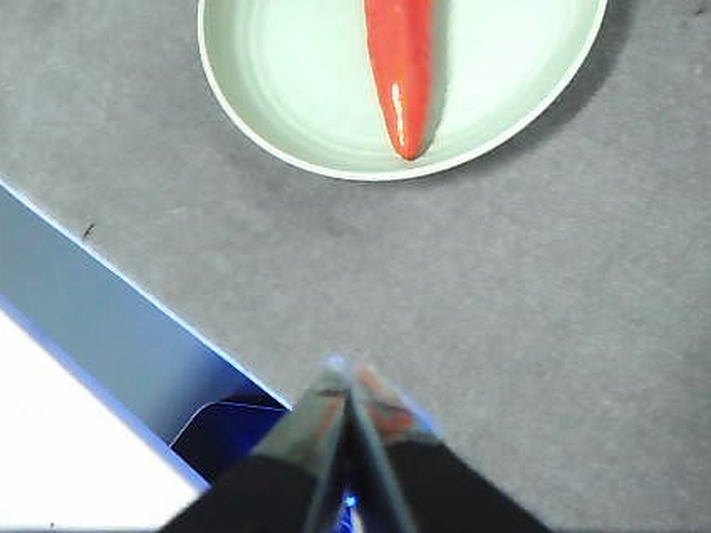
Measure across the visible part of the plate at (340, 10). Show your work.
Actual size ≈ 19.7 cm
Opposite edges: (198, 13), (604, 7)
Apparent size = √((604 − 198)² + (13 − 7)²) = 406 px
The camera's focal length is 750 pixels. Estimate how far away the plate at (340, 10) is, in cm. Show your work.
Distance from the camera = focal length × actual size ÷ apparent size = 750 × 19.7 ÷ 406 = 36.4 cm
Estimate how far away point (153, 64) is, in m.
0.41
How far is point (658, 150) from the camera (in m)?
0.33
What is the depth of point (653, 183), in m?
0.33
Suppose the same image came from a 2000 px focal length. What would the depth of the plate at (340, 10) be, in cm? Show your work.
Distance from the camera = focal length × actual size ÷ apparent size = 2000 × 19.7 ÷ 406 = 97.0 cm
